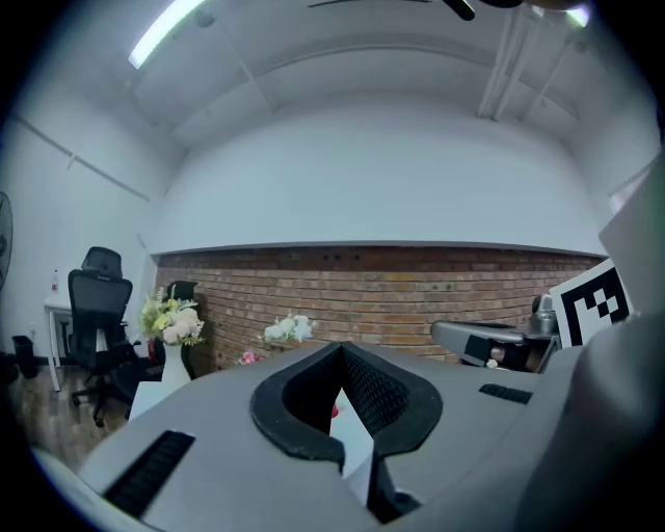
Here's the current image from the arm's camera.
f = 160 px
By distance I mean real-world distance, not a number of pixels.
If I drew a straight line from the spot at pixel (214, 264) to the spot at pixel (308, 264), how long would it be? roughly 88.1 centimeters
Is it the spot at pixel (214, 264) or the spot at pixel (236, 346) that's farther from the camera? Looks like the spot at pixel (214, 264).
Which lies at a shorter distance from the camera: the spot at pixel (396, 345) or the spot at pixel (323, 264)? the spot at pixel (396, 345)
In this image, is the spot at pixel (333, 333) over 110 centimeters away from the camera? (yes/no) No
Need depth of the spot at pixel (308, 264) from the camera. It's roughly 97.6 centimeters from the lens.
How far does the spot at pixel (444, 135) lie from the point of view of this shot? 83.5 centimeters.
How long would a straight line from the spot at pixel (333, 333) to the spot at pixel (323, 264) be? Estimated: 41.0 centimeters.
